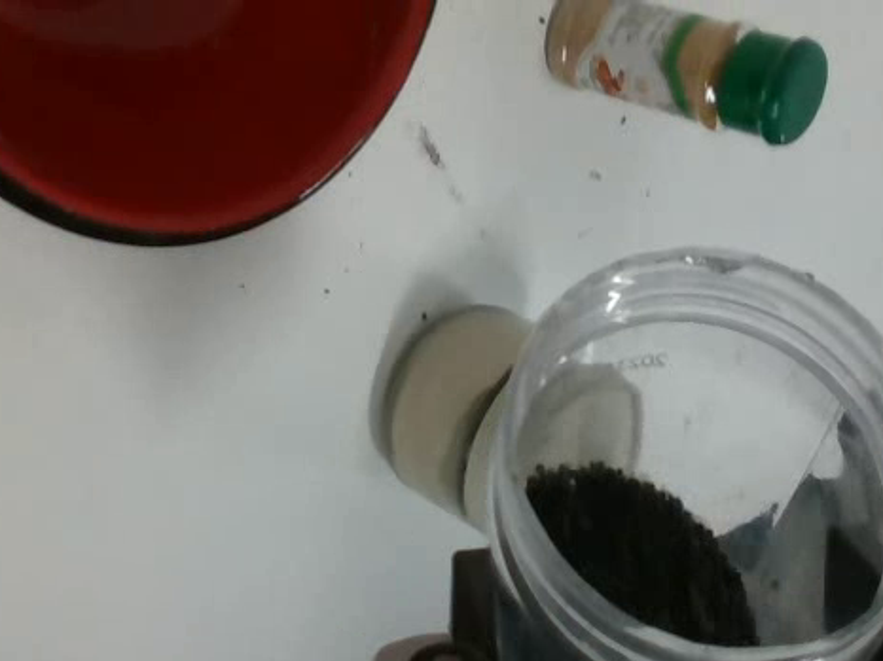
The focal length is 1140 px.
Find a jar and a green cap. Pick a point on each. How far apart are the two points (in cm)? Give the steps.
Jar: at (707, 71), depth: about 40.0 cm
Green cap: at (775, 76), depth: about 38.5 cm
Offset across the image: about 2.1 cm
Depth offset = 40.0 - 38.5 = 1.5 cm
Distance = sqrt(offset across the image^2 + depth offset^2) = sqrt(2.1^2 + 1.5^2) = 2.6 cm
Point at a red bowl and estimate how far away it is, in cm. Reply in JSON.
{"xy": [135, 122], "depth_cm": 28.9}
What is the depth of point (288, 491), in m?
0.436
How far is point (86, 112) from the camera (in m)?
0.281
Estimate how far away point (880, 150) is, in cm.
71.8
